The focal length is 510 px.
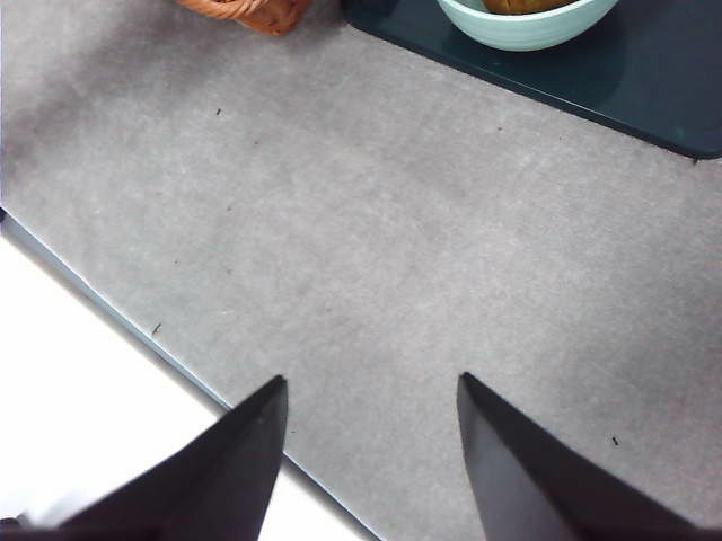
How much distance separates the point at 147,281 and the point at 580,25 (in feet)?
0.99

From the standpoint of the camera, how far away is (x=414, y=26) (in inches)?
13.11

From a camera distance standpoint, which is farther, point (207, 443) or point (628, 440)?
point (628, 440)

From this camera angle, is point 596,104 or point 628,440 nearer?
point 628,440

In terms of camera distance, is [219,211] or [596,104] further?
[219,211]

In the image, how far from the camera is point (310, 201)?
325 mm

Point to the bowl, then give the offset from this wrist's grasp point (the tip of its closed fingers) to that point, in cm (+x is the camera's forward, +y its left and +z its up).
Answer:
[526,27], offset (13.5, -7.8, 15.2)

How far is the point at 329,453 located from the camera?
28.1cm

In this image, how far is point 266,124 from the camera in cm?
35.0

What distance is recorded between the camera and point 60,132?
40.3 centimetres

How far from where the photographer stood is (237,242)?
1.088 feet

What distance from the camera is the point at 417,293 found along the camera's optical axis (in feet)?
0.95

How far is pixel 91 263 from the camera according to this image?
14.19 inches

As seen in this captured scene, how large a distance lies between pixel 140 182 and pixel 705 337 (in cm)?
36.1

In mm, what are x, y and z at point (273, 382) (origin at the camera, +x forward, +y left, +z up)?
(117, 22, -26)

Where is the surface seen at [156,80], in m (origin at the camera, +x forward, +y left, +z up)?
(0.389, 0.163, 0.144)

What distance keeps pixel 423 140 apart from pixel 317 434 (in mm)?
186

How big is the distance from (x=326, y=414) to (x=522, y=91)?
220mm
